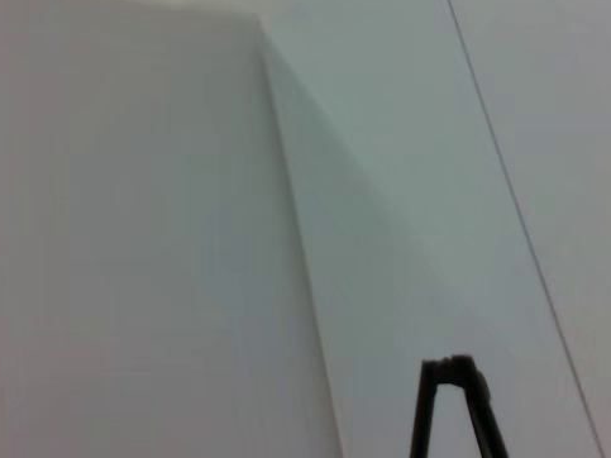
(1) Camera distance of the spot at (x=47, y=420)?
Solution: About 74.5 centimeters from the camera.
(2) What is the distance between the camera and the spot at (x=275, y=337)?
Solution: 86.8 centimeters or so.
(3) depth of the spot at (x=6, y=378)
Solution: Maybe 74.3 centimeters.
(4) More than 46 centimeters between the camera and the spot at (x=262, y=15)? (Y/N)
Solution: Y
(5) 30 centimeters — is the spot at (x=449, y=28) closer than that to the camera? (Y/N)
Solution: N
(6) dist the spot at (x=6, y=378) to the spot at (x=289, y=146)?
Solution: Straight line: 41.0 centimeters.
